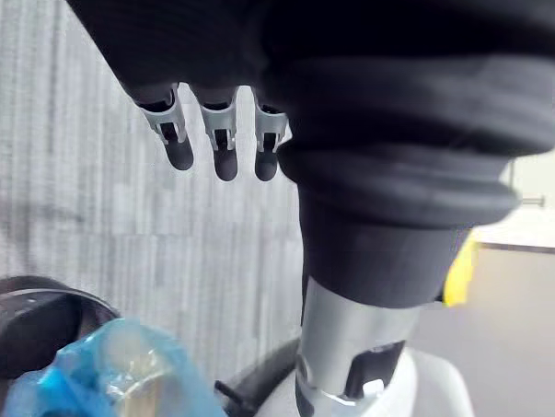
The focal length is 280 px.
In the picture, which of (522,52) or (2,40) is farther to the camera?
(2,40)

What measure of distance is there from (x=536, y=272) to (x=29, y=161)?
1.827 meters

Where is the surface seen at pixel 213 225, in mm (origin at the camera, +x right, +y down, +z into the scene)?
(-168, 46, 721)

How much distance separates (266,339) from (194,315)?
30.9cm

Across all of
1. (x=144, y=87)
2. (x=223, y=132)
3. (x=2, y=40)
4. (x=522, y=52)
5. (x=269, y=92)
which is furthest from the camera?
(x=2, y=40)

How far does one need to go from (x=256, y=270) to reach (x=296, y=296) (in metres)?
0.241

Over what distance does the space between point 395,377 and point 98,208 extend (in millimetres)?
834

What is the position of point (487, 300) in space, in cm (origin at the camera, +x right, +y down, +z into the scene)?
(106.1, 46.6, 138.8)

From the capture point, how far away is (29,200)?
46.1 cm

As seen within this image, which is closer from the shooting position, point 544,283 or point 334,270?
point 334,270

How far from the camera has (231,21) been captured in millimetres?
52

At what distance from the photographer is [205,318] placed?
0.730m

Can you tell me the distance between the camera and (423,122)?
46 millimetres

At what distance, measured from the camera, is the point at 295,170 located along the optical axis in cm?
6.4

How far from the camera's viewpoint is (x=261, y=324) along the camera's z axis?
88.1 cm

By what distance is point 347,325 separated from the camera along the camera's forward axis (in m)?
0.077

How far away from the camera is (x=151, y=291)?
2.028 feet

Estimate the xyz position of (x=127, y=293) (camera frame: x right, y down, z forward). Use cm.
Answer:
(-31.5, 17.8, 58.2)

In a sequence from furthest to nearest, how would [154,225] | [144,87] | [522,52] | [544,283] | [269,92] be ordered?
1. [544,283]
2. [154,225]
3. [144,87]
4. [269,92]
5. [522,52]

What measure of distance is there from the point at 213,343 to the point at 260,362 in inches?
8.82

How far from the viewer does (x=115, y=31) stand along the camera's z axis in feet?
0.200

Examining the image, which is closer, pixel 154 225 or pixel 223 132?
pixel 223 132

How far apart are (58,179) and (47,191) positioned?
0.026 meters
